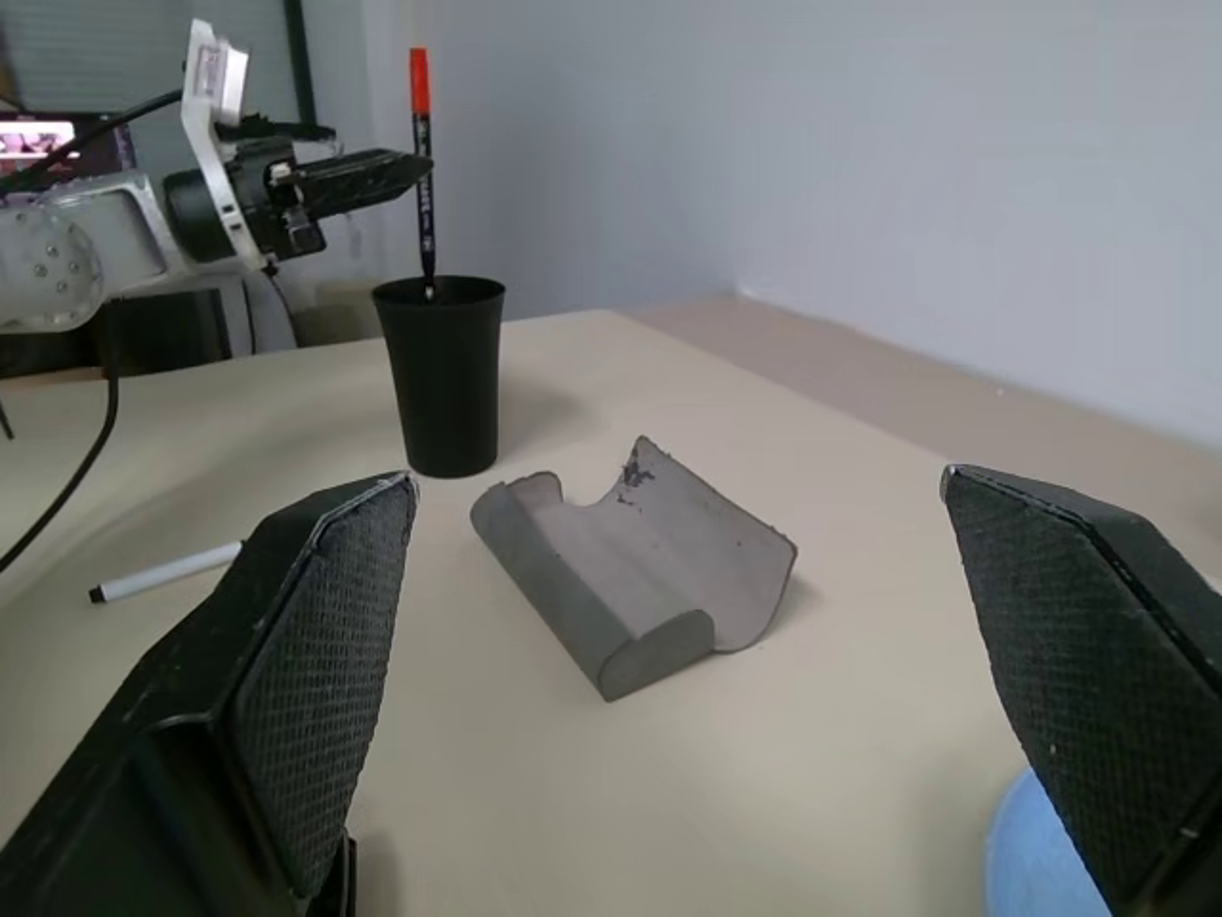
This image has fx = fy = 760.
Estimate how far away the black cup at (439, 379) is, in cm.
49.3
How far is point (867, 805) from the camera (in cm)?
26.3
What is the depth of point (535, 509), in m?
0.432
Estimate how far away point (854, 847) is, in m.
0.247
